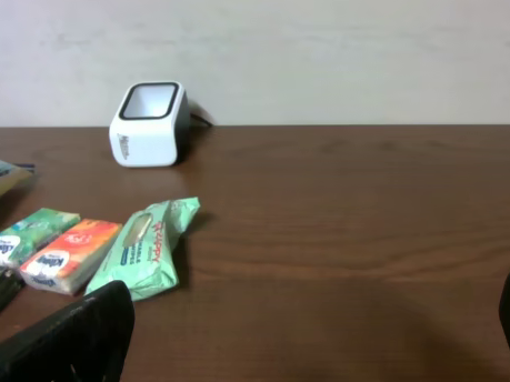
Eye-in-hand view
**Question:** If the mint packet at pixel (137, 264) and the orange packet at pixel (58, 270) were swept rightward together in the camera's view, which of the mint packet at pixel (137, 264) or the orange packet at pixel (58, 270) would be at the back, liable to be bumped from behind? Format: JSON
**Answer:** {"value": "the orange packet"}

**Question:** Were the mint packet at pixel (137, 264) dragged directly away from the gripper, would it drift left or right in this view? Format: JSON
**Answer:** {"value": "left"}

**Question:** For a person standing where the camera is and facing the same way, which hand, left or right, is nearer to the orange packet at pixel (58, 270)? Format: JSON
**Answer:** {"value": "left"}

